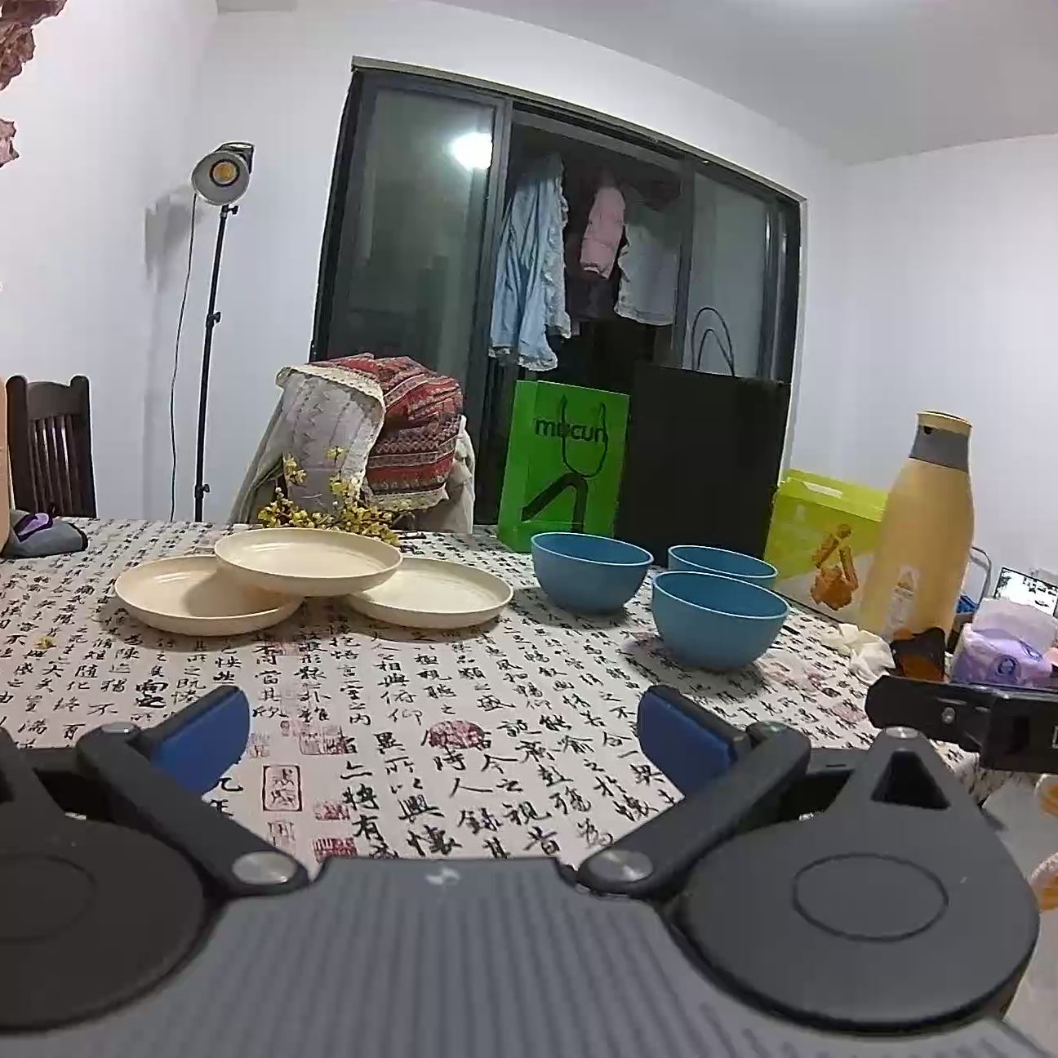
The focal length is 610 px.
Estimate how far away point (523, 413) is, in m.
0.971
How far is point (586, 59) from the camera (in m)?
2.086
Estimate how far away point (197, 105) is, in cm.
176.3
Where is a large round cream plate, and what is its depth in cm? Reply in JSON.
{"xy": [180, 595], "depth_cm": 61.3}
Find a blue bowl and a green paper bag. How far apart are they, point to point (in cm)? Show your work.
Blue bowl: pixel (716, 621), depth ≈ 52.5 cm
Green paper bag: pixel (566, 433), depth ≈ 95.0 cm
Difference in the image plane ≈ 25.3 cm
Depth difference = 95.0 - 52.5 = 42.5 cm
Straight-line distance = √(difference in the image plane² + depth difference²) = √(25.3² + 42.5²) = 49.5 cm
